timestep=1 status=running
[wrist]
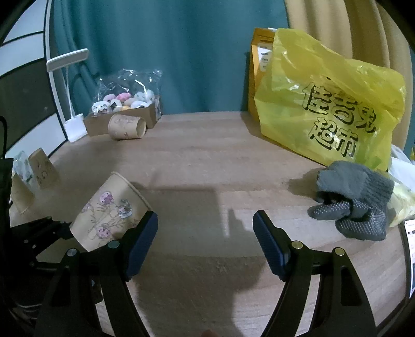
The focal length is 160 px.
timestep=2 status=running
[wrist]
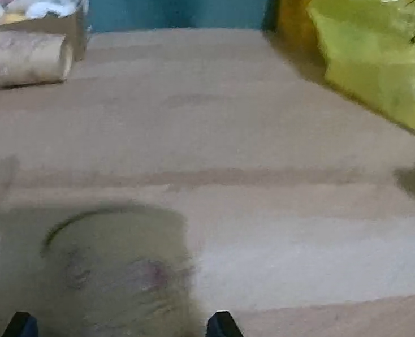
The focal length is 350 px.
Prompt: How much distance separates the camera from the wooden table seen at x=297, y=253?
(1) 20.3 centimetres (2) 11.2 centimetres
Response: 1

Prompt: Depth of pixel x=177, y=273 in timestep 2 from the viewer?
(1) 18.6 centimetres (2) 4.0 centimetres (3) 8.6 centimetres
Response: 1

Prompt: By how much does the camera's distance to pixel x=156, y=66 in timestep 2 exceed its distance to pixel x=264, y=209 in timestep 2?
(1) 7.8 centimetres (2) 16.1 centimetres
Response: 2

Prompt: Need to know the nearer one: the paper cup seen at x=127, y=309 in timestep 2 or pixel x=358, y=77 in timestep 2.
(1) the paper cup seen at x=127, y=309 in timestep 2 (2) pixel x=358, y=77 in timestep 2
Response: 1

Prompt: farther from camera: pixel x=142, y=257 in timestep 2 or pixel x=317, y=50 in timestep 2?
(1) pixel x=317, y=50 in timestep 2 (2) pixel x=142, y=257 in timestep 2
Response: 1

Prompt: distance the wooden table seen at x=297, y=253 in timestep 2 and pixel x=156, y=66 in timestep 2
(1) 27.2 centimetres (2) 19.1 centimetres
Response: 1

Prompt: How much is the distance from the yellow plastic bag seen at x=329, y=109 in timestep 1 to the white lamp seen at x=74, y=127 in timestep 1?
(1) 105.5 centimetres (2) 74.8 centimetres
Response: 2

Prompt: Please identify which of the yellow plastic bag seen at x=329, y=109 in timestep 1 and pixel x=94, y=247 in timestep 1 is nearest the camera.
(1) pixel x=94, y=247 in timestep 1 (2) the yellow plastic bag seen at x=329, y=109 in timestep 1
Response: 1

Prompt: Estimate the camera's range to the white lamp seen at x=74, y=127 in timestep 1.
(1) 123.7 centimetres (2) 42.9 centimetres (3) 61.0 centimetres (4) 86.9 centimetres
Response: 2

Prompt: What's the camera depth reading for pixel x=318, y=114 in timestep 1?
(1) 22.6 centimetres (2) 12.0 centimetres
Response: 1

